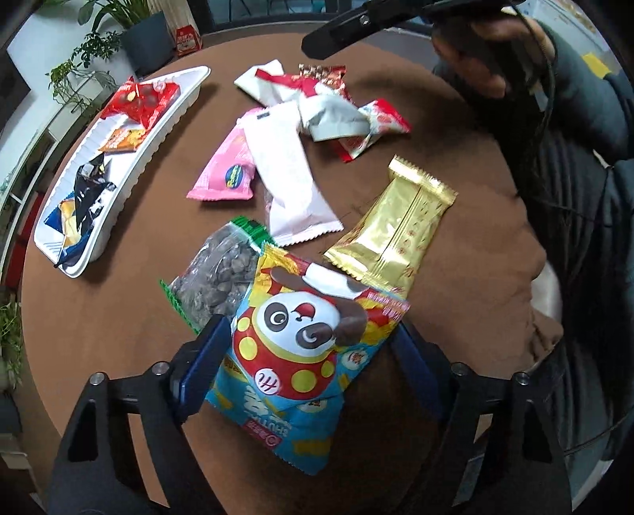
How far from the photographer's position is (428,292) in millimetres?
134

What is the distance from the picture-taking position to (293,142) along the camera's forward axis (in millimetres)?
159

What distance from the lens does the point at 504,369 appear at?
0.11 metres

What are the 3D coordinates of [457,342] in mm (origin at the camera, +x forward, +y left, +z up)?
(121, -89, -53)

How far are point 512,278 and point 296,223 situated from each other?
0.16 metres

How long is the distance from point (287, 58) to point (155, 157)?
23.7 cm

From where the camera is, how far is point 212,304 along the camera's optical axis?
133 mm

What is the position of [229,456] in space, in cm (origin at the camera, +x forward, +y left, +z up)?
(11.3, 5.2, -13.1)

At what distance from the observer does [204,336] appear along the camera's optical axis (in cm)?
9.1

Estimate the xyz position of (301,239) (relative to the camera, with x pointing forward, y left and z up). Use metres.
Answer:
(0.150, 0.004, 0.010)

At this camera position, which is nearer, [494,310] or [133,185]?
[494,310]

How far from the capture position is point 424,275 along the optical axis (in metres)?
0.14

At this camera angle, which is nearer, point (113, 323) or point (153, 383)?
point (153, 383)

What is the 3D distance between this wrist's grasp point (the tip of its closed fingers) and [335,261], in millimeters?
36

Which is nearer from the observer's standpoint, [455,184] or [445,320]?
[445,320]

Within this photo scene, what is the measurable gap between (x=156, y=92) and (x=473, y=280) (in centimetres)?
38.7

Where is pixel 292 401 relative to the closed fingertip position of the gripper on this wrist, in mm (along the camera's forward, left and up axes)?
(-32, 7, -33)

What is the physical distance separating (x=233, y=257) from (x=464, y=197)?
0.17m

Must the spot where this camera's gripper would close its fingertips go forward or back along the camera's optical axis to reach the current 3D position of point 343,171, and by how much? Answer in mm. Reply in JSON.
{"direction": "forward", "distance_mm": 41}

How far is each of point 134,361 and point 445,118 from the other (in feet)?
1.17

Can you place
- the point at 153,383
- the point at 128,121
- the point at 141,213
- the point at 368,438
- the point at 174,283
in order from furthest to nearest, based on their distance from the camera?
the point at 128,121 > the point at 141,213 > the point at 174,283 > the point at 368,438 > the point at 153,383

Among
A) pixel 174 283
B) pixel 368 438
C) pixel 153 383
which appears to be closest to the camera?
pixel 153 383

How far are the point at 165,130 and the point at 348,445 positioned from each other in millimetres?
326

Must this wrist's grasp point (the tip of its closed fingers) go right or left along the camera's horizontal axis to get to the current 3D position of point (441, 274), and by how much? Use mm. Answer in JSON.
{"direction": "right", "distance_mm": 83}

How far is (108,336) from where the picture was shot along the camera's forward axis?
0.492 ft

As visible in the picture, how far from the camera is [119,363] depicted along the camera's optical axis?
5.57 inches

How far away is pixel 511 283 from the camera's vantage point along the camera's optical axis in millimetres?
130
